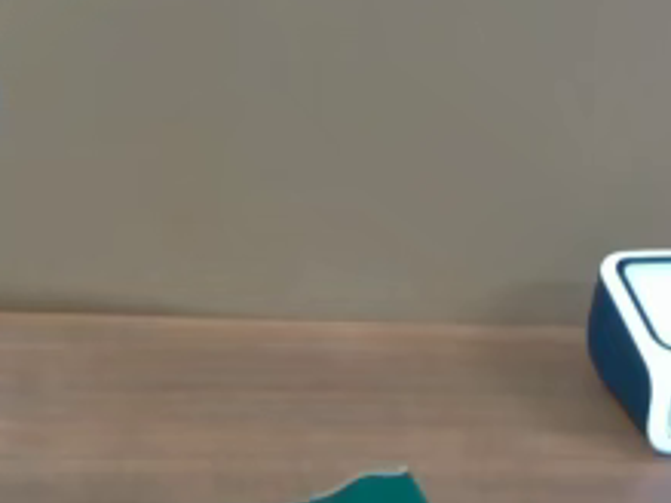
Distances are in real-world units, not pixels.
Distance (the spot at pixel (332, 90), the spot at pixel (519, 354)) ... 23.9 centimetres
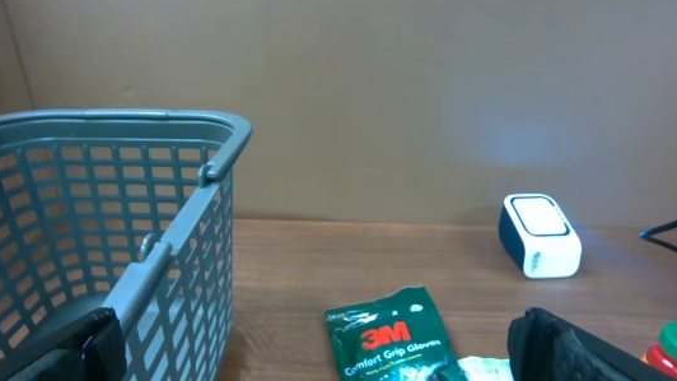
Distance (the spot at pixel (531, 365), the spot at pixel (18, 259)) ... 56.2 centimetres
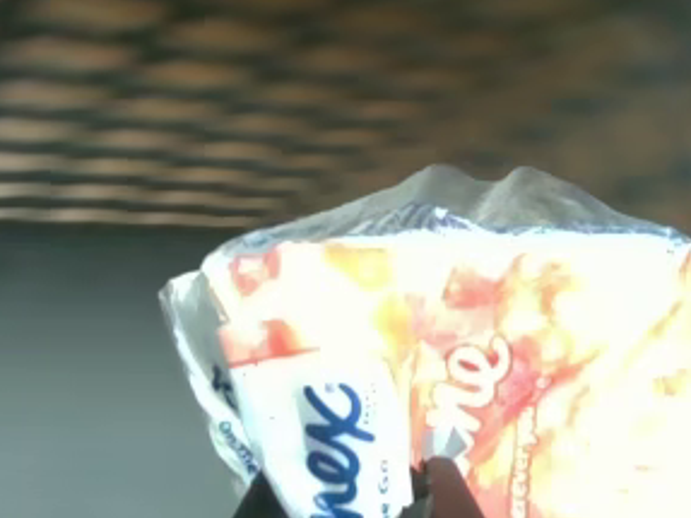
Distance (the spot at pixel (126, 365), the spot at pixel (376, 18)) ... 19.4 centimetres
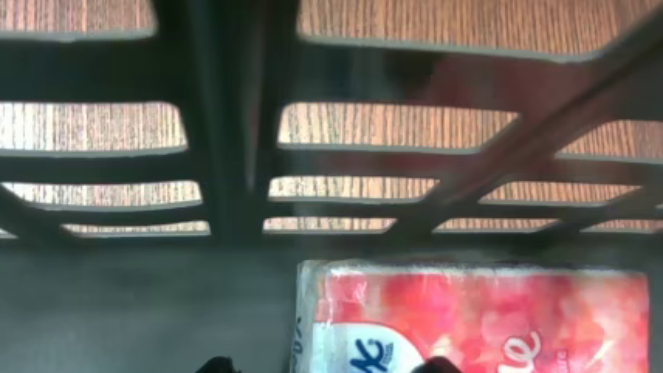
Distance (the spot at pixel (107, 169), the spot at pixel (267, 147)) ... 2.1 centimetres
